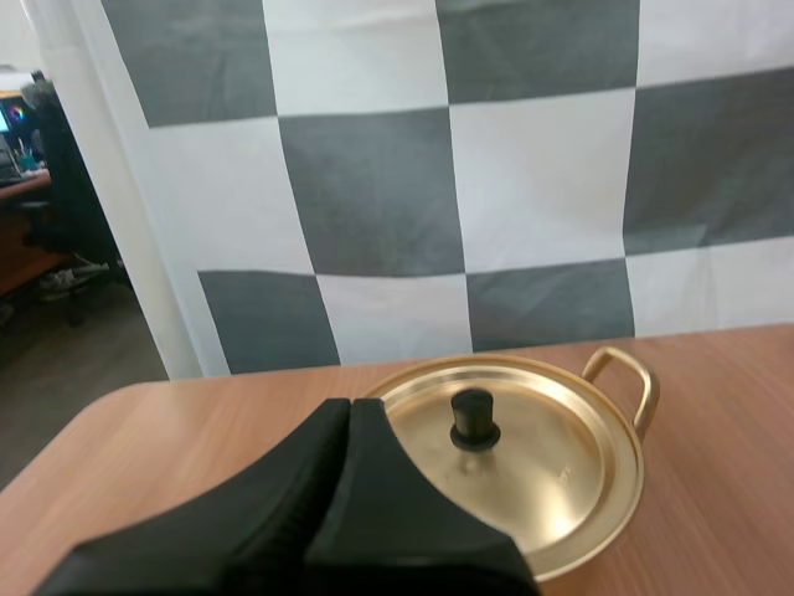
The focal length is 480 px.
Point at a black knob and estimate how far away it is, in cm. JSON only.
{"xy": [475, 433], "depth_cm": 25.6}
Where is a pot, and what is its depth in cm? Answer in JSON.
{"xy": [516, 437], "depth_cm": 26.0}
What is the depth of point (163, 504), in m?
0.348
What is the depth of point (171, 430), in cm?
42.8
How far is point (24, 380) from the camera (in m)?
2.172
